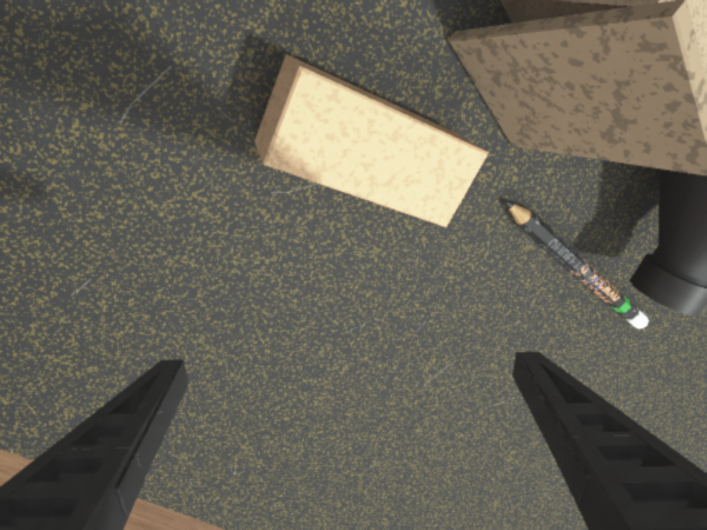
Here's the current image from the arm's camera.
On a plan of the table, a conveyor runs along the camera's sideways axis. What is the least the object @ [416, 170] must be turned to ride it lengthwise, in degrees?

26

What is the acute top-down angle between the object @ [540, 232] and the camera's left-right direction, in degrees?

40

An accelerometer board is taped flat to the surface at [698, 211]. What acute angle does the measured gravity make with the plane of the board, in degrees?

13

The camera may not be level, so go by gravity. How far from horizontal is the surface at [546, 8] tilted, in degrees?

90

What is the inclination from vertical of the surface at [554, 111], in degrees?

15

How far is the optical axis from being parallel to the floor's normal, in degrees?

36

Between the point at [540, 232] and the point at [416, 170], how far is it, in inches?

3

